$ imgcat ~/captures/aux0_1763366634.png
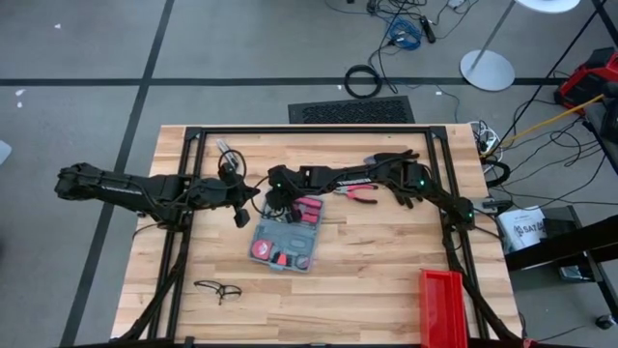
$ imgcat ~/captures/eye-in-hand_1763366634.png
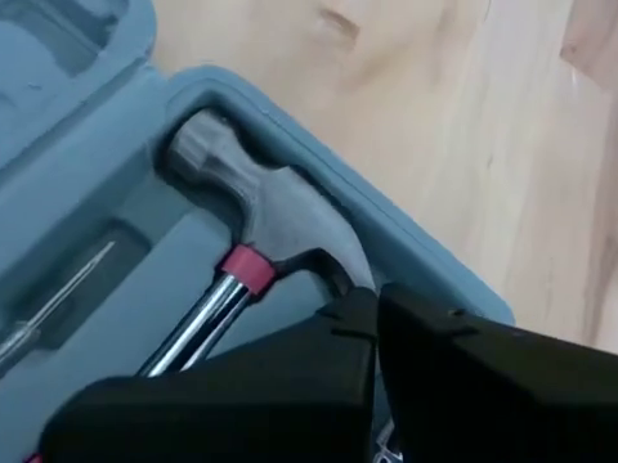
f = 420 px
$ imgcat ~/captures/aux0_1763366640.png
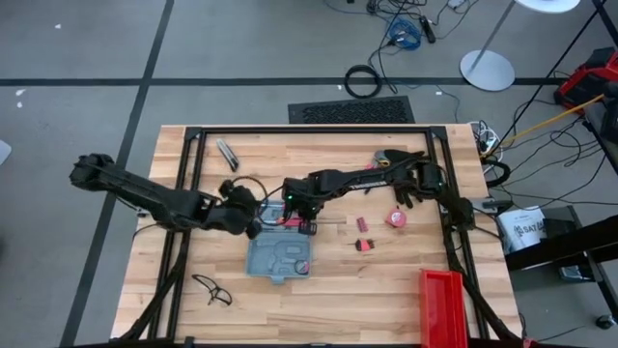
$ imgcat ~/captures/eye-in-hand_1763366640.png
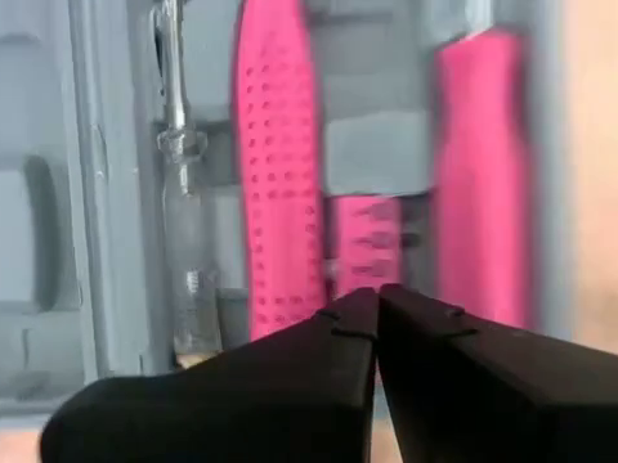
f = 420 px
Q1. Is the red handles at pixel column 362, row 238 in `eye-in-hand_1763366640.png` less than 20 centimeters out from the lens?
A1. yes

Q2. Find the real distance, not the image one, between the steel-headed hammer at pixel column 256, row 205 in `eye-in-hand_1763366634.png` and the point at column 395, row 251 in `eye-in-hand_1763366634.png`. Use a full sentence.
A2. The distance separating the steel-headed hammer at pixel column 256, row 205 in `eye-in-hand_1763366634.png` and the point at column 395, row 251 in `eye-in-hand_1763366634.png` is roughly 4.3 centimeters.

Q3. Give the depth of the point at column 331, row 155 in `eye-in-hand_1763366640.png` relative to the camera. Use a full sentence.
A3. The estimated depth of the point at column 331, row 155 in `eye-in-hand_1763366640.png` from the camera is 11.5 centimeters.

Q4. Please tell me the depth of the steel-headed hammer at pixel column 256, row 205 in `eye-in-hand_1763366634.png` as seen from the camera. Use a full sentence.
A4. From the lens, the steel-headed hammer at pixel column 256, row 205 in `eye-in-hand_1763366634.png` is about 12.1 centimeters away.

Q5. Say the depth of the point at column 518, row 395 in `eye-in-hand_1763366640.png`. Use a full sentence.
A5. The point at column 518, row 395 in `eye-in-hand_1763366640.png` lies at roughly 4.3 centimeters from the camera.

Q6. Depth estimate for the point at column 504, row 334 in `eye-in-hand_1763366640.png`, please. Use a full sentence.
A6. The distance from the camera to the point at column 504, row 334 in `eye-in-hand_1763366640.png` is 6.0 centimeters.

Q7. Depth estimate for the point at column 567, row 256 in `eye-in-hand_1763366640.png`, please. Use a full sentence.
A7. Along the camera's viewing axis, the point at column 567, row 256 in `eye-in-hand_1763366640.png` is 12.6 centimeters out.

